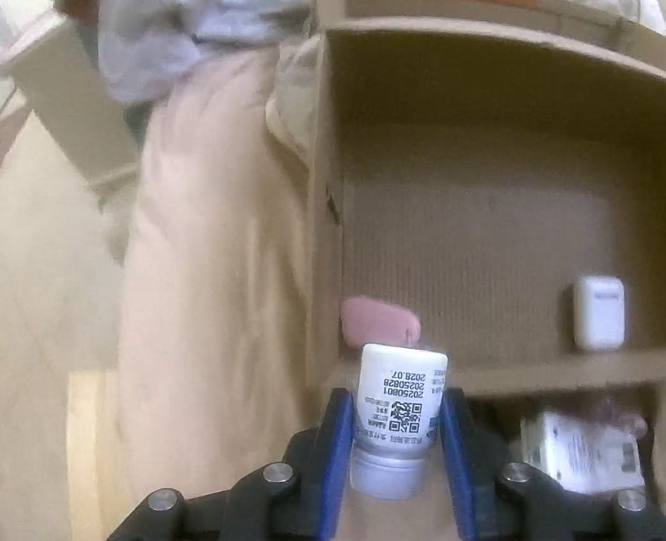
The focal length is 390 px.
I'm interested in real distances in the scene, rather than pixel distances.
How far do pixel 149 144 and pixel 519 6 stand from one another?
40.7cm

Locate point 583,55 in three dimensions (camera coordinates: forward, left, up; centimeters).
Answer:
(16.4, -13.6, 12.9)

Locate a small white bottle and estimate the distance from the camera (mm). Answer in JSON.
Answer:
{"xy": [397, 403], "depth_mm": 106}

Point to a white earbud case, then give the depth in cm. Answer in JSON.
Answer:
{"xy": [599, 312], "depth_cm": 22.1}

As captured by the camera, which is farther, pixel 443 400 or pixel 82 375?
pixel 82 375

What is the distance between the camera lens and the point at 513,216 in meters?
0.257

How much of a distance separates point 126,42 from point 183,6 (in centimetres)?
7.5

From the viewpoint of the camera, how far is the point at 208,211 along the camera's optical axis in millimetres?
323

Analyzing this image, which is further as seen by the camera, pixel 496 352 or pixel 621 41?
pixel 621 41

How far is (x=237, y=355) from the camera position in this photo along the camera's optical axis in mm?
260

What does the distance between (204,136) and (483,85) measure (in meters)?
0.277

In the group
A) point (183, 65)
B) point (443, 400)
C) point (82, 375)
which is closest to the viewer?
point (443, 400)

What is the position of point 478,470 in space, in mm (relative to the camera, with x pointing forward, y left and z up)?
(79, -34, -48)

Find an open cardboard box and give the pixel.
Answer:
(526, 373)

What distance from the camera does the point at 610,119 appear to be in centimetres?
21.8

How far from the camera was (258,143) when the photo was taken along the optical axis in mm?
351

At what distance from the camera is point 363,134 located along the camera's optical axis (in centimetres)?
27.8

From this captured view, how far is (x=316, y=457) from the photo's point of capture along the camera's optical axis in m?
0.092

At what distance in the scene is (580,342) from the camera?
226mm

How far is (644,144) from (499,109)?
0.145 m
